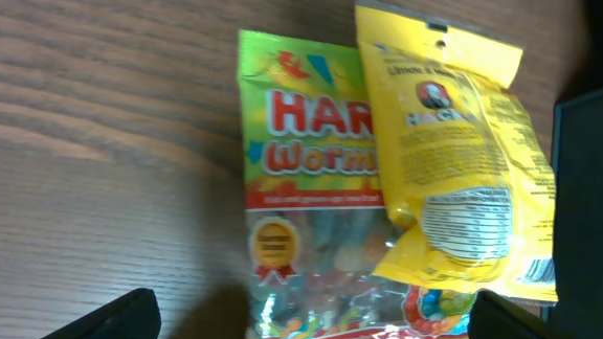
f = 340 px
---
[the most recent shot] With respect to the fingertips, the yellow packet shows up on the right side of the frame.
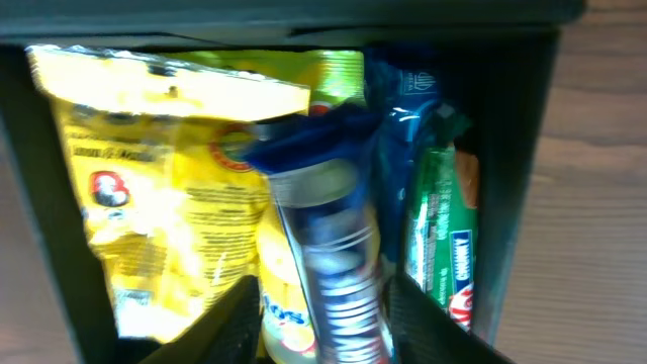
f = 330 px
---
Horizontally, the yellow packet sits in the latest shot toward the left.
